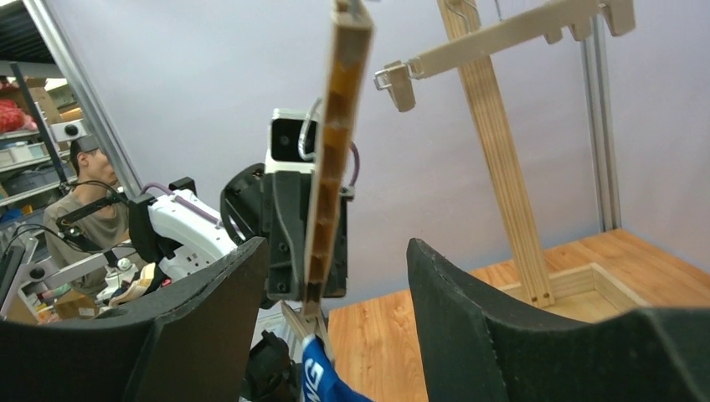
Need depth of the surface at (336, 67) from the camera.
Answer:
About 11.3 cm.
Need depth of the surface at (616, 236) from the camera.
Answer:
About 78.8 cm.
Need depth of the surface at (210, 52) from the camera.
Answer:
About 73.9 cm.
